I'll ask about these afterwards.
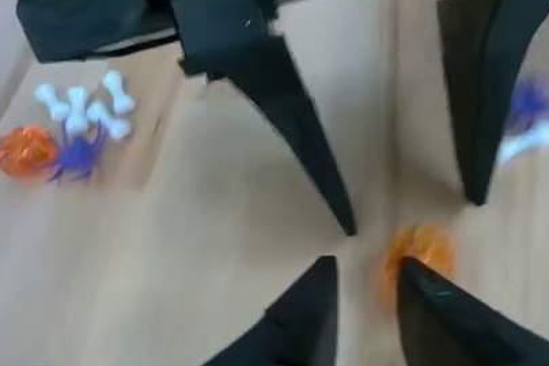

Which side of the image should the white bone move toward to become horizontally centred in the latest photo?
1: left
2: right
2
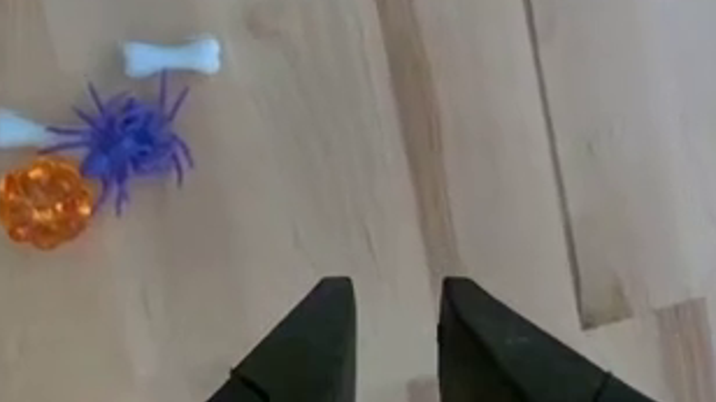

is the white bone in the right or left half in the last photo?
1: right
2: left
2
